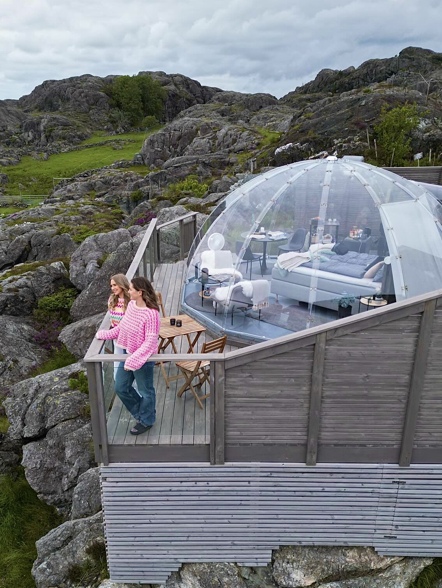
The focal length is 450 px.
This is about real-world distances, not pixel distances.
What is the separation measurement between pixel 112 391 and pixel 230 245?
399 centimetres

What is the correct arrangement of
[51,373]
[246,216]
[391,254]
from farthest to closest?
[51,373] > [246,216] > [391,254]

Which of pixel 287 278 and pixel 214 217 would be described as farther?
pixel 214 217

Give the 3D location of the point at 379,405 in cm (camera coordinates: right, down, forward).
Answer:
(191, 135, 539)

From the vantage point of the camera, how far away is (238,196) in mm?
9713

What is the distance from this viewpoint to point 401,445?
220 inches

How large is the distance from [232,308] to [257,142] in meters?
46.9

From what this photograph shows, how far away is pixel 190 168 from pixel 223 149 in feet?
26.8

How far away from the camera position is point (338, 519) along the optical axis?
597 cm

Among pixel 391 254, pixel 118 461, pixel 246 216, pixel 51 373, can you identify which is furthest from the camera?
pixel 51 373

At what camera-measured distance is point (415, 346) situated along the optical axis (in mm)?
5126

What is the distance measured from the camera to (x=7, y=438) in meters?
10.7

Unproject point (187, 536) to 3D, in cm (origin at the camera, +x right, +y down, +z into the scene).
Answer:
(-46, 336, 599)

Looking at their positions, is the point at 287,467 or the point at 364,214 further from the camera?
the point at 364,214

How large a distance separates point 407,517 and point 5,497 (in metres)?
8.28

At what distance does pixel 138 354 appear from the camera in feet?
17.0

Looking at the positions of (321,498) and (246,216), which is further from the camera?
(246,216)

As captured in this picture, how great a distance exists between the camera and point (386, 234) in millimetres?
7536

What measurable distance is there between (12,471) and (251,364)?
800cm

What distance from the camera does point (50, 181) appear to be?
70.4m

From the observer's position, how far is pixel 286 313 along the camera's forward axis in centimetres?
730

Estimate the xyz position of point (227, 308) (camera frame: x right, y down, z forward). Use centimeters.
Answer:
(10, 25, 768)

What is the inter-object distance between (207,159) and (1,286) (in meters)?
35.5
